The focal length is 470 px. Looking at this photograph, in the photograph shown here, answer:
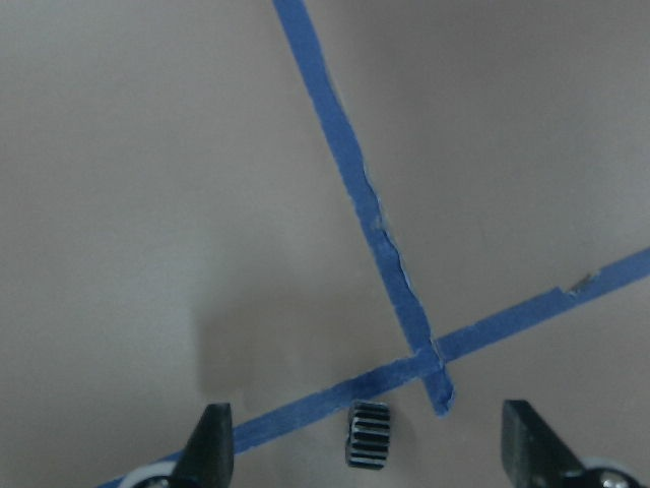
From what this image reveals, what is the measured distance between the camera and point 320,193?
0.546ft

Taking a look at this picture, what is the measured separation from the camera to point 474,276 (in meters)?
0.171

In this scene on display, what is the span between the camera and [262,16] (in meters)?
0.162

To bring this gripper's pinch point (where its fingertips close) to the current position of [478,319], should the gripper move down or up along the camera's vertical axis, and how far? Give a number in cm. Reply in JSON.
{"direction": "up", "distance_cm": 3.0}

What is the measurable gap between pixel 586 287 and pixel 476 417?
0.063 m

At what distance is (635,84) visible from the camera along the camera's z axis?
0.561ft

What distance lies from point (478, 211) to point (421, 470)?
0.098 metres

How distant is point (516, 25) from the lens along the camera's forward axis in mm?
167

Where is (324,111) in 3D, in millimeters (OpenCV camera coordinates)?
(-1, -47, 165)

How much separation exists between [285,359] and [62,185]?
0.321ft

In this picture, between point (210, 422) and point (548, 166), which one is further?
point (548, 166)

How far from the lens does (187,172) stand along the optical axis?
0.163 metres

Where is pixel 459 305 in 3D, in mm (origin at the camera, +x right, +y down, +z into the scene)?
(48, 22, 172)

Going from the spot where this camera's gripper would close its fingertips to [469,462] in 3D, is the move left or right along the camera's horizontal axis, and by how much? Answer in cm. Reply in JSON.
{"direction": "right", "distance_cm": 4.1}

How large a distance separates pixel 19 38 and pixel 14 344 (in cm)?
10.4

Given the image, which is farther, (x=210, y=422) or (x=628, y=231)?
(x=628, y=231)

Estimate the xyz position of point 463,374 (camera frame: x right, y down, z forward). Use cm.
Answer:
(5.0, 4.7, 17.4)

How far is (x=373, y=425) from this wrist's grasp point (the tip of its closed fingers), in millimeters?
5

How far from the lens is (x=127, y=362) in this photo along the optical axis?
16.6cm

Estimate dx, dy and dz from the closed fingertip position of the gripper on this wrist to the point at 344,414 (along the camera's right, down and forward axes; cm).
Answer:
(-0.6, 0.4, 1.2)

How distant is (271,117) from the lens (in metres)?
0.164

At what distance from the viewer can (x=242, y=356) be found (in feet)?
0.552

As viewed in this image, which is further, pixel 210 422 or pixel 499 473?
pixel 499 473

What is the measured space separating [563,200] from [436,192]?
4.7 cm

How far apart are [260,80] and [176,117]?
0.104ft
